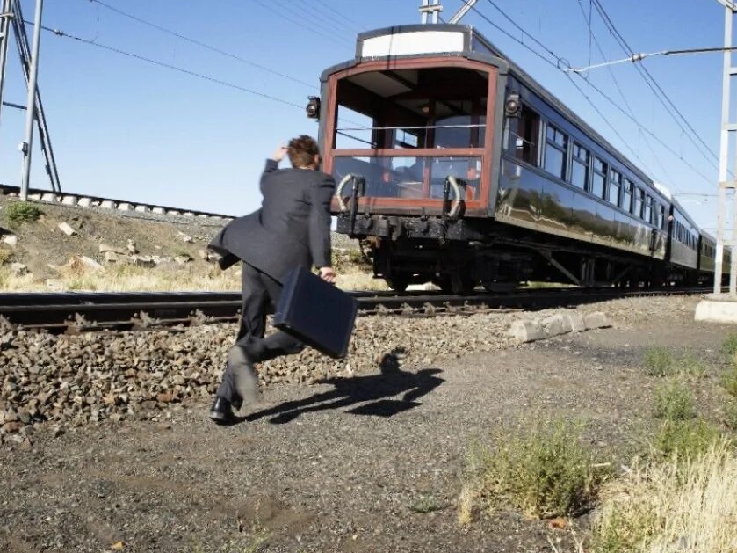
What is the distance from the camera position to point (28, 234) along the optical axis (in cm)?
1846

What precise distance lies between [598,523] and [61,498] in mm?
2276

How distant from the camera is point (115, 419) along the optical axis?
195 inches

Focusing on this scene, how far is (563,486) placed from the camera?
12.0 ft

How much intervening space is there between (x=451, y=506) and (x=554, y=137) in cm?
1056

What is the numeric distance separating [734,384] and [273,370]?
3.93m

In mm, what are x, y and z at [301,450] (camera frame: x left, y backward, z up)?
(372, -4488, -963)

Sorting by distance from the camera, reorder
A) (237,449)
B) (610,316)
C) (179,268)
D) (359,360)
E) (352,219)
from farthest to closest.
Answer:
(179,268) → (610,316) → (352,219) → (359,360) → (237,449)

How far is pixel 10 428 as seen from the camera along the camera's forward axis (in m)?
4.49

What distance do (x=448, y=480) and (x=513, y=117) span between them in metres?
8.10

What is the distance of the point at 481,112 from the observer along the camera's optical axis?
12.0 m

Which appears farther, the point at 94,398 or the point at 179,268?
the point at 179,268

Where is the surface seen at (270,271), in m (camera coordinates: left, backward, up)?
(0.59, -4.81, 0.03)

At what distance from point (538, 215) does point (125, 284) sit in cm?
775

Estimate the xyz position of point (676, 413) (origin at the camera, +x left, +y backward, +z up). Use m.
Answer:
(-2.09, -5.59, -0.93)

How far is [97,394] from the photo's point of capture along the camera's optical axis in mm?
5235

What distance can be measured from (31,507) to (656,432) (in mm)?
3659

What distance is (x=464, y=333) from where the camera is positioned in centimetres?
937

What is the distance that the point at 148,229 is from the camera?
21903 mm

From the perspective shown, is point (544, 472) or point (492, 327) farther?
point (492, 327)

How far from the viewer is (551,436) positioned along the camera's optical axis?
4.34 meters

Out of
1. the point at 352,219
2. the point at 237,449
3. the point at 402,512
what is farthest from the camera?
the point at 352,219

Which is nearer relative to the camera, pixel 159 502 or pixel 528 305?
pixel 159 502
